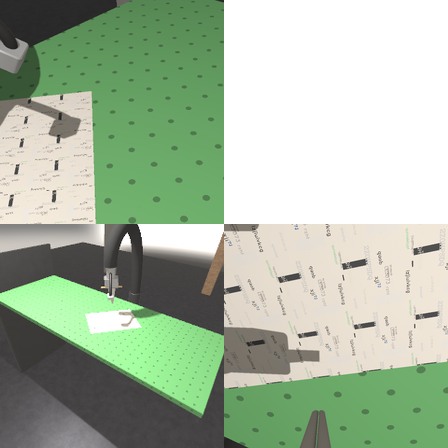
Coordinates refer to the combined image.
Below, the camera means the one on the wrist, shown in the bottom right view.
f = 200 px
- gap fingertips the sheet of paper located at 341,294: 9.5 centimeters.
